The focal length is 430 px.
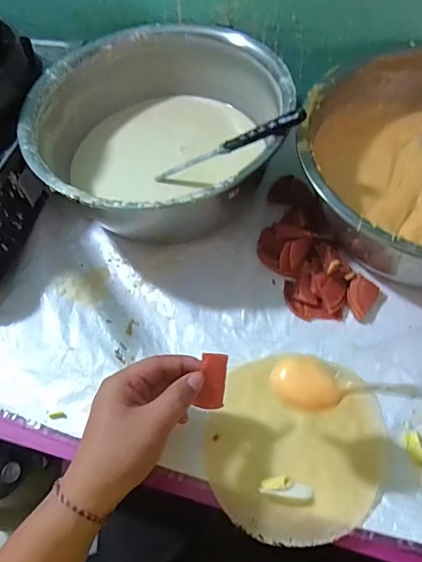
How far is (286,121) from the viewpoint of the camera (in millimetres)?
435

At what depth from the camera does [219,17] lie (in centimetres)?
55.5

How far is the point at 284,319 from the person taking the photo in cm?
47.0

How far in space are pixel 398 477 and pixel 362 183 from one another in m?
0.310

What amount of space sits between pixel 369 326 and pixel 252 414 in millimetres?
158

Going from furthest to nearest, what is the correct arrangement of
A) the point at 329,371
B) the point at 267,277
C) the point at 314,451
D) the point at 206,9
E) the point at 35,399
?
1. the point at 206,9
2. the point at 267,277
3. the point at 35,399
4. the point at 314,451
5. the point at 329,371

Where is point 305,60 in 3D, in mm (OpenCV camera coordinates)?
(127, -295, 573)

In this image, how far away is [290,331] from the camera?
46.2 cm

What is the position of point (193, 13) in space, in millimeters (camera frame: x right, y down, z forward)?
(-22, -350, 559)

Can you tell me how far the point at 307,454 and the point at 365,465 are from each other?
0.052 m

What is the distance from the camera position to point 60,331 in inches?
18.58

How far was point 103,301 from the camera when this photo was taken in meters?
0.498

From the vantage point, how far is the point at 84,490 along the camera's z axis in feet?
1.012

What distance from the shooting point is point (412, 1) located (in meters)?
0.500

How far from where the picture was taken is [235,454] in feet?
1.323

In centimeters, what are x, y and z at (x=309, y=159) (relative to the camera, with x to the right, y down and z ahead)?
(9.9, -12.2, 43.0)

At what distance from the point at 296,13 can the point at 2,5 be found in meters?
0.716

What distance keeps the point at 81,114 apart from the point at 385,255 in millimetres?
427

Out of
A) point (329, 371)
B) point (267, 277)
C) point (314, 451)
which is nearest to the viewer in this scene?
point (329, 371)

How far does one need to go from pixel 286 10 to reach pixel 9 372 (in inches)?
21.14

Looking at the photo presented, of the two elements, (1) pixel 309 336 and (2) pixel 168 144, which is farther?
(2) pixel 168 144

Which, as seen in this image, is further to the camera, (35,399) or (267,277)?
(267,277)

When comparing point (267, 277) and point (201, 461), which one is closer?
point (201, 461)
